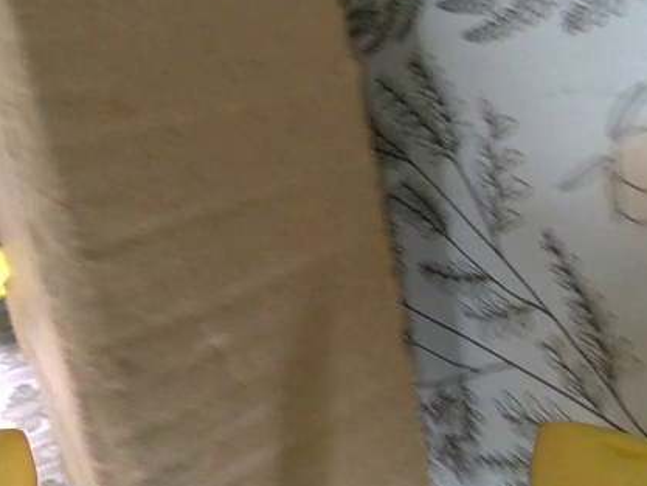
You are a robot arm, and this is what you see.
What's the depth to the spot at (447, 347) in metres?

around 0.127m

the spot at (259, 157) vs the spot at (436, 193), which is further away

the spot at (436, 193)

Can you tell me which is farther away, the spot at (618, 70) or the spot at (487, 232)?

the spot at (487, 232)

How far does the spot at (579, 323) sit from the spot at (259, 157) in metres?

around 0.058m

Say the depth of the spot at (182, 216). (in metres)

around 0.084m

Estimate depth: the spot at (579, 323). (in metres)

around 0.101m

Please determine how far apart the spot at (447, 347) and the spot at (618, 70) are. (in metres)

around 0.063m

